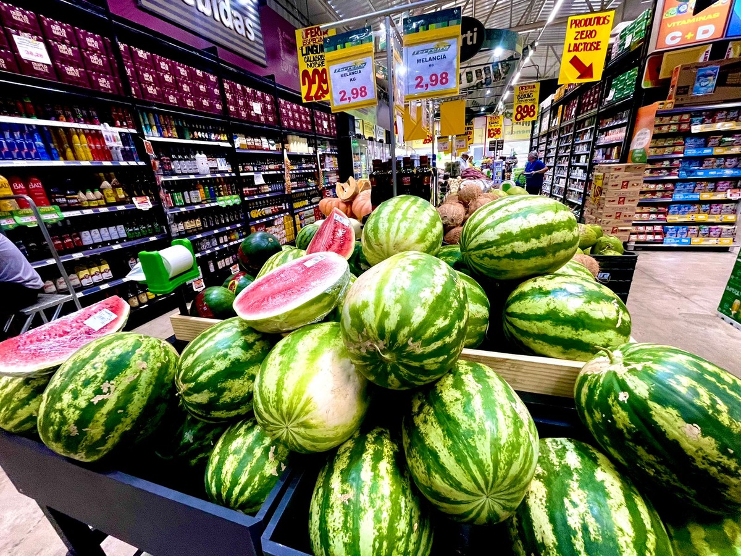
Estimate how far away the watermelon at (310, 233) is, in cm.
188.4
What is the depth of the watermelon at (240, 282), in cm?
150.8
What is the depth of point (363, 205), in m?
2.635
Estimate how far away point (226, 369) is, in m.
0.839
